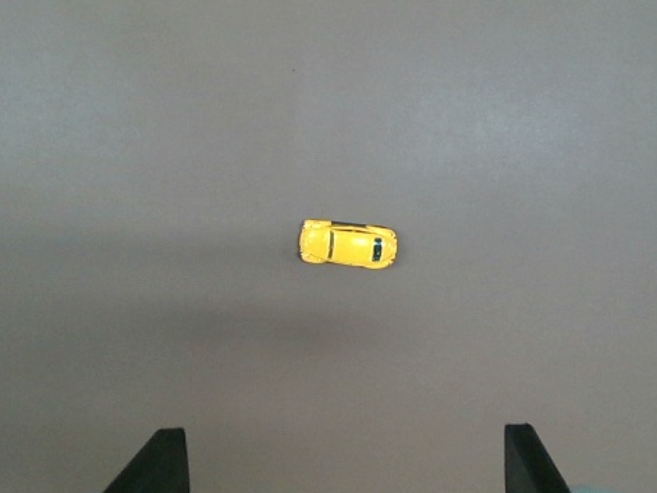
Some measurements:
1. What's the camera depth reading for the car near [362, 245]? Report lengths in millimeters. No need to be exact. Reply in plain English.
Estimated at 564 mm.
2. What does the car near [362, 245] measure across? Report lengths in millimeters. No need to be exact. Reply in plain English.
The car near [362, 245]: about 44 mm.
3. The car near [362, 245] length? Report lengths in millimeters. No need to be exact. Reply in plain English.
101 mm, roughly.
